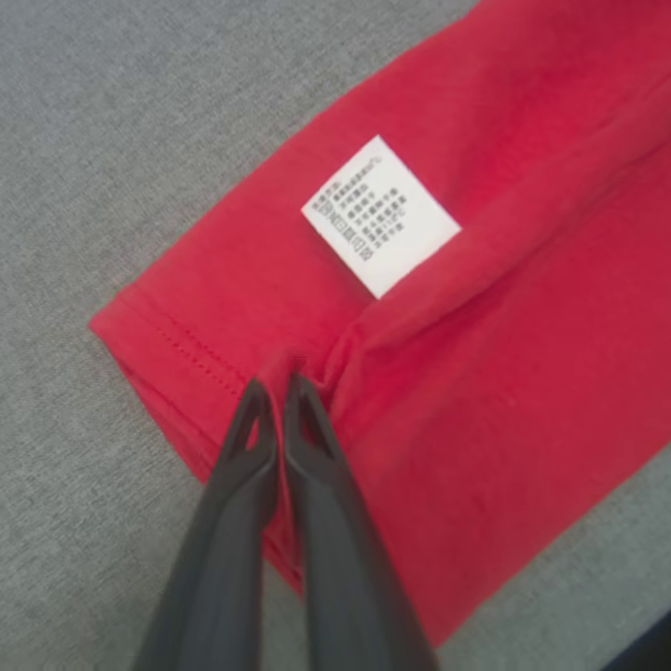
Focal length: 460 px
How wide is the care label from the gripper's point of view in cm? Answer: 3.2cm
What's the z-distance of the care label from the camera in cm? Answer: 11.4cm
